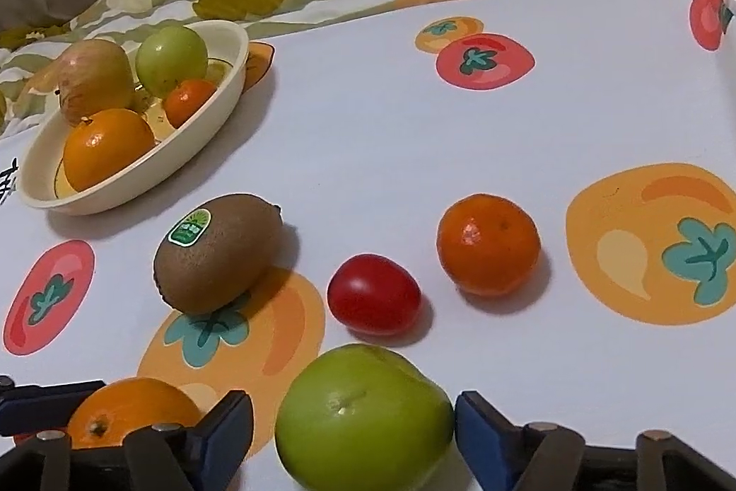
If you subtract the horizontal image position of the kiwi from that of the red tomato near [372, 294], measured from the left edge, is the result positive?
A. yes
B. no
A.
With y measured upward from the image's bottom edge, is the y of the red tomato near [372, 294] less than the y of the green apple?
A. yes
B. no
B.
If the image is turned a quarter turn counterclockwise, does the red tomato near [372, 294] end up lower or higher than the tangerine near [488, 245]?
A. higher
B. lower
B.
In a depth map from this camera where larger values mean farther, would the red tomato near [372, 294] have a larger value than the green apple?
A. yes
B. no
A.
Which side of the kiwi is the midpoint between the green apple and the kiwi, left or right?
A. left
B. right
B.
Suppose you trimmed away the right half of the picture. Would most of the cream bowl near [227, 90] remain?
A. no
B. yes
B.
